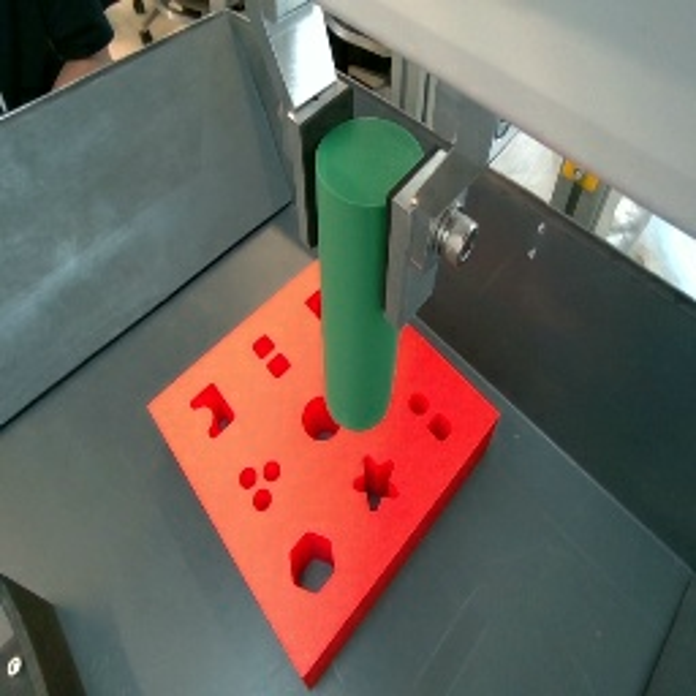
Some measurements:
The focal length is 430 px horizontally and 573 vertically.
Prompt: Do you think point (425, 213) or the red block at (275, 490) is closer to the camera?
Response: point (425, 213)

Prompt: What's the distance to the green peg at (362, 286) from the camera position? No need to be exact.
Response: 5 in

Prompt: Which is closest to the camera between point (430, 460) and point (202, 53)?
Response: point (430, 460)

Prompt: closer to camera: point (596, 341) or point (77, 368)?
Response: point (596, 341)

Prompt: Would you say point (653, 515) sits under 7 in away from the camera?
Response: no

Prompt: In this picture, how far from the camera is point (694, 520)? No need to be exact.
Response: 13 in

